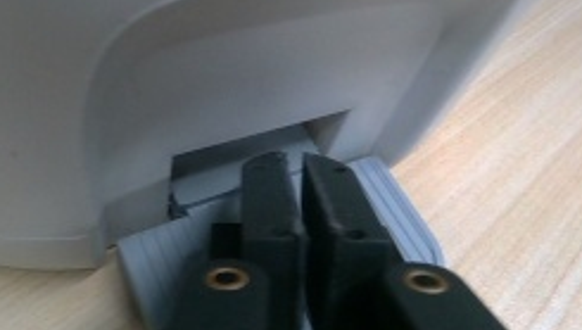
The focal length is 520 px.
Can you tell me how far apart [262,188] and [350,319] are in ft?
0.086

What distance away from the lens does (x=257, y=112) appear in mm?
82

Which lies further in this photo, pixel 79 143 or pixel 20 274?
pixel 20 274

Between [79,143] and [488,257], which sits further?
[488,257]

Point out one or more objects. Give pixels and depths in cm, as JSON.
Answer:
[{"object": "grey pedal", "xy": [176, 257], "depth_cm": 9.0}]

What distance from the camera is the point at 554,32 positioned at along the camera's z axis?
8.34 inches

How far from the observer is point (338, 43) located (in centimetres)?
8.8

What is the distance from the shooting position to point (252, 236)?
76 mm

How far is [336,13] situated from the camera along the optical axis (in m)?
0.079

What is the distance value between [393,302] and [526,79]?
0.487 ft

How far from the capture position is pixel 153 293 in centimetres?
8.5

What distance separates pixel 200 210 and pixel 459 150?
93 mm

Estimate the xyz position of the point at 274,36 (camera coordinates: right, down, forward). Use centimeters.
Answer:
(-0.3, -1.9, 7.7)

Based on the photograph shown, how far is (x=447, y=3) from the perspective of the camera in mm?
90

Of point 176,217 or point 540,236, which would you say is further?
point 540,236

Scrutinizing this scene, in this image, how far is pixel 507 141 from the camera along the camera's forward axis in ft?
0.547

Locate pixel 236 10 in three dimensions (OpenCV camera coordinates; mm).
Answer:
(-7, -19, 64)

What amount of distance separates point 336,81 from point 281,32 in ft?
0.083
